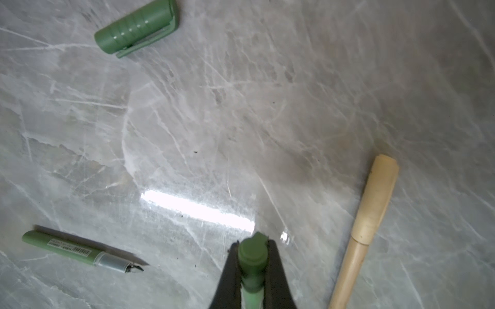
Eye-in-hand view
Width across the green cap, please. [mm]

12

Quick check: how far is the tan pen @ [382, 177] from the light green pen @ [86, 254] (mm)?

249

If I'm looking through this camera, how far away is the tan pen @ [382, 177] (mm)?

110

